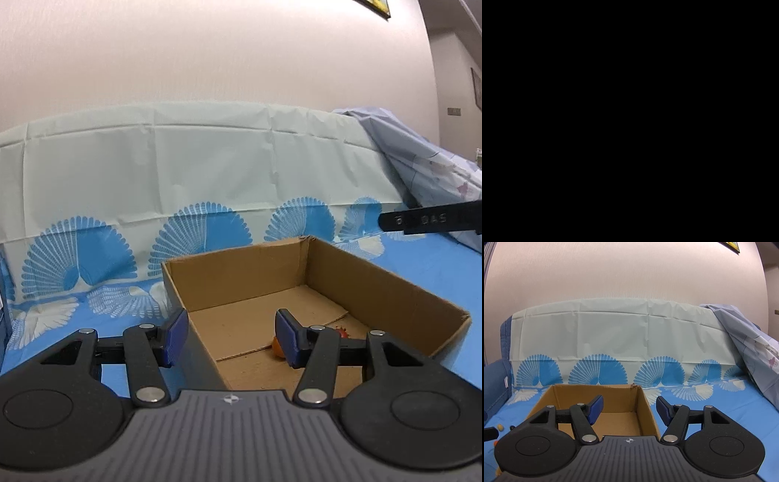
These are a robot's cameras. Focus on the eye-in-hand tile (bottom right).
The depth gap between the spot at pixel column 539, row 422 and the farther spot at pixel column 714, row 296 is 724 millimetres.
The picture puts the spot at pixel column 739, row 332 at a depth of 623 millimetres.
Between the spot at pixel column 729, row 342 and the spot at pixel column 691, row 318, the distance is 327 millimetres.
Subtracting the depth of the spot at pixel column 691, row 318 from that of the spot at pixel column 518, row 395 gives -149 millimetres.
